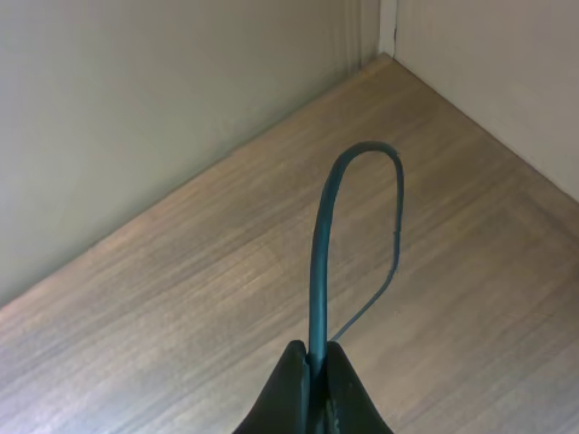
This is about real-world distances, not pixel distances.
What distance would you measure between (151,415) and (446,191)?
0.42 metres

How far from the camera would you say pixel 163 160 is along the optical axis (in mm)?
515

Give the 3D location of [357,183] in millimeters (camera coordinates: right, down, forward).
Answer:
(87, -42, 493)

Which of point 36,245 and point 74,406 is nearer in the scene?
point 74,406

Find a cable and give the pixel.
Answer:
(317, 259)

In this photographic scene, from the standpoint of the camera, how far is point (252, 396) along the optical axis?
41.0 cm

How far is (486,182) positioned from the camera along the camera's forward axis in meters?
0.46

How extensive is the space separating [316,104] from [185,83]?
19.2cm

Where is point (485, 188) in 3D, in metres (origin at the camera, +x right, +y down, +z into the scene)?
(0.236, -0.034, 0.454)

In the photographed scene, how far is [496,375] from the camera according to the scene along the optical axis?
36.9 cm

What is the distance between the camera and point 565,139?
39.3 centimetres

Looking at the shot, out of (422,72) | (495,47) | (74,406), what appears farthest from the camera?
(422,72)

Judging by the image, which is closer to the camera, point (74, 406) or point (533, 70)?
point (533, 70)

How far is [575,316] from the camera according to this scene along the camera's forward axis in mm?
376

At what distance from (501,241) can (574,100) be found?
0.525 ft

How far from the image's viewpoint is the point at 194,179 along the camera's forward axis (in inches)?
21.47

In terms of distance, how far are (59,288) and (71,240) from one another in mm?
62

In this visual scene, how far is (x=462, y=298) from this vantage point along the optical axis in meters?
0.41
